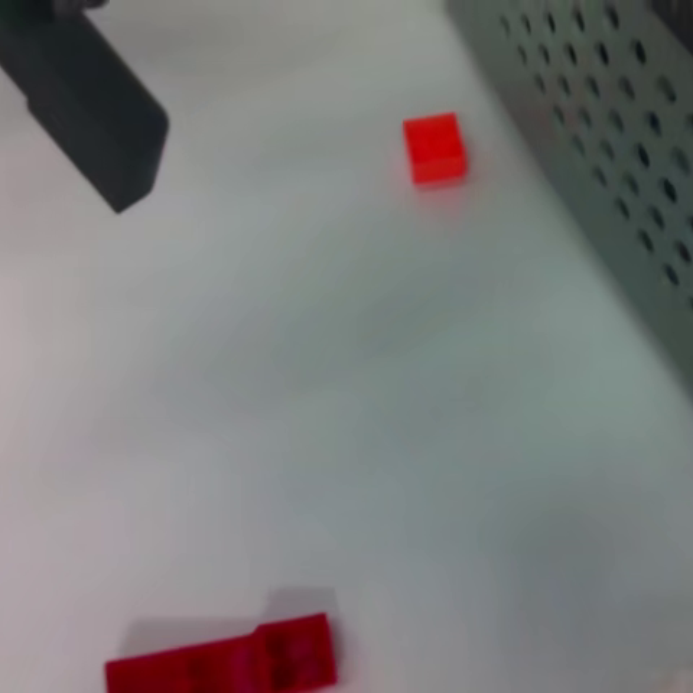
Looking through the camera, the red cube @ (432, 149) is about twenty-five centimetres away.
